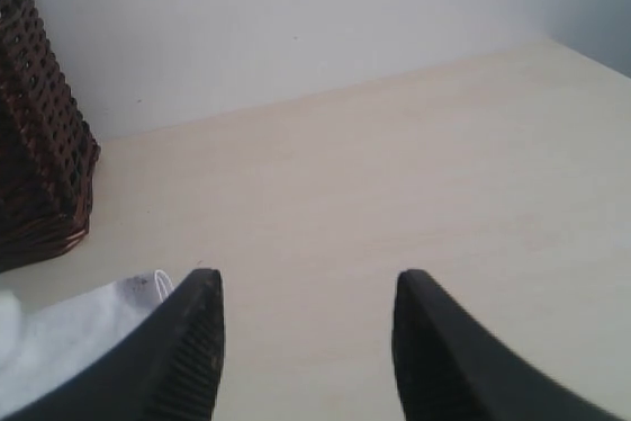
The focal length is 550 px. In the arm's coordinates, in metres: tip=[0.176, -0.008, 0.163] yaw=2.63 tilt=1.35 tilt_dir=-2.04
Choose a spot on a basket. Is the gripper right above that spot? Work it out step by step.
Basket: pixel (5, 121)
Where the gripper would land: below the picture
Error right in the picture ~ -0.269 m
Error up in the picture ~ 0.319 m
Picture right, in the arm's axes = (cos(yaw), sin(yaw)) = (cos(2.63), sin(2.63)) = (-0.872, 0.490)
Picture up, in the arm's axes = (-sin(yaw), cos(yaw)) = (-0.490, -0.872)
Move = error right * picture right + error up * picture up = -0.269 * (-0.872, 0.490) + 0.319 * (-0.490, -0.872) = (0.078, -0.410) m
New position = tip + move = (0.176, -0.008) + (0.078, -0.410) = (0.254, -0.418) m
Length of the move = sqrt(0.078**2 + (-0.410)**2) = 0.417 m
Lined up (within 0.02 m)? 0.417 >= 0.02, so no
